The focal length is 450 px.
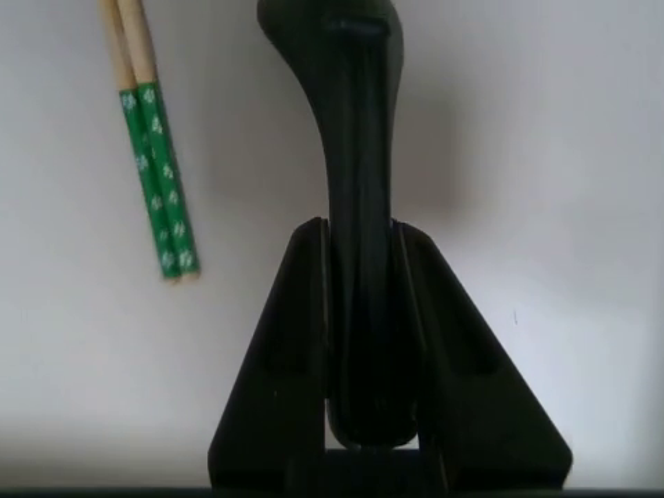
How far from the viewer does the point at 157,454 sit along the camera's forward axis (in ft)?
0.694

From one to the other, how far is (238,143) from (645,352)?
7.46 inches

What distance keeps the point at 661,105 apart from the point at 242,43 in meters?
0.156

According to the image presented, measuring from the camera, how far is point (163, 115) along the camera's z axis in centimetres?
17.0

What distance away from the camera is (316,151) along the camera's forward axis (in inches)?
6.82

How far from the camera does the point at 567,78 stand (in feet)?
0.545

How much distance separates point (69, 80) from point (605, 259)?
22.1 cm

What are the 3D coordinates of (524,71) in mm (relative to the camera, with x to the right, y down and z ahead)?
(71, -65, 166)

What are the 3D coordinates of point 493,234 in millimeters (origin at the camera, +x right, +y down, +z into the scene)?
(65, -6, 184)

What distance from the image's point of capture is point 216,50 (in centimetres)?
16.6

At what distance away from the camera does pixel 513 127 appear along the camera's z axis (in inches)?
6.77

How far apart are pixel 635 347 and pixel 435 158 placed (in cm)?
11.8

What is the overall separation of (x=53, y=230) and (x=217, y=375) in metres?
0.092

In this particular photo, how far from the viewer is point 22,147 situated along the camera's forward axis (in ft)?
0.577

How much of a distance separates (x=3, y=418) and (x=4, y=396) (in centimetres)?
1.3

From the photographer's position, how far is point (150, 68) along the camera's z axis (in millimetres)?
164

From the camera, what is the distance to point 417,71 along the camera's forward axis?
168 mm

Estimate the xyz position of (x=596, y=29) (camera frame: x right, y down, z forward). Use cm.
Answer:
(9.4, -7.8, 16.1)
